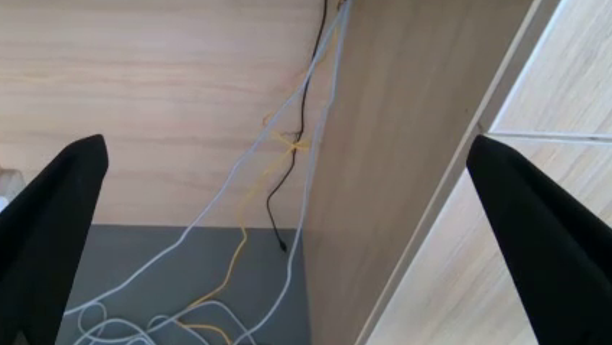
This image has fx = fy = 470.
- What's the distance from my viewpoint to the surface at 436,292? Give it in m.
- 0.595 m.
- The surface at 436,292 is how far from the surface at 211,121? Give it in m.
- 0.612 m.
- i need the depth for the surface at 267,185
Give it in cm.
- 117.9 cm.
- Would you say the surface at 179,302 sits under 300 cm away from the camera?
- Yes.
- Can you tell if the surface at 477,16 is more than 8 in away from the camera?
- Yes.
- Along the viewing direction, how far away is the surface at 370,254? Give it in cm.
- 69.3 cm.
